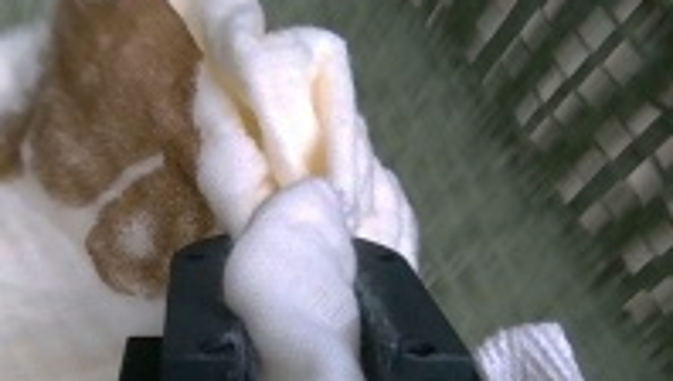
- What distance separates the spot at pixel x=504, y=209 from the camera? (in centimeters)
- I'd estimate 20.4 centimeters.
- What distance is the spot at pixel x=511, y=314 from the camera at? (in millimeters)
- It's 191 millimeters away.
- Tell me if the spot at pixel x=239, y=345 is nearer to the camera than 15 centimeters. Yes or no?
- Yes
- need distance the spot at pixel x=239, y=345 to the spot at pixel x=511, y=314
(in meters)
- 0.122 meters or so.
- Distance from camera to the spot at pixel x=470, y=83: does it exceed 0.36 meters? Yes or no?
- No
